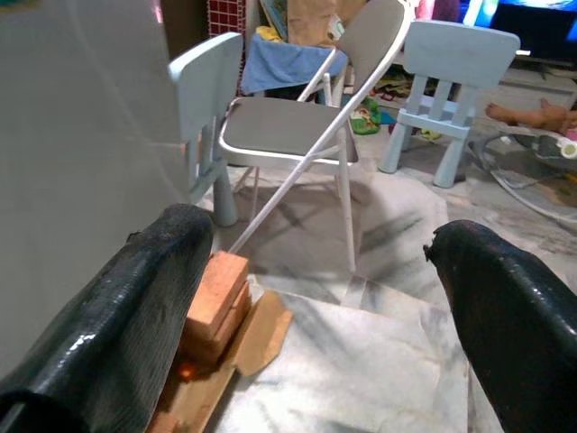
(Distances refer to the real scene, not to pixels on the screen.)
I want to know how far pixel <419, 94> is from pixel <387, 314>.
~87.1 cm
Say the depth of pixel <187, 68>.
~74.3 cm
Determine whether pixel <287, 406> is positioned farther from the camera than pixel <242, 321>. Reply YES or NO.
NO
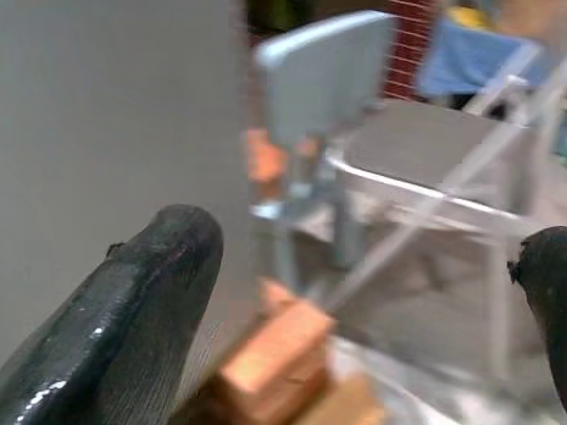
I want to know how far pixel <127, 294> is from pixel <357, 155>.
~87.7 cm
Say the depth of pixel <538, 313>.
~9.3 cm
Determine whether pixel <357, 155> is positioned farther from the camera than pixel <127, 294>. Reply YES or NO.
YES
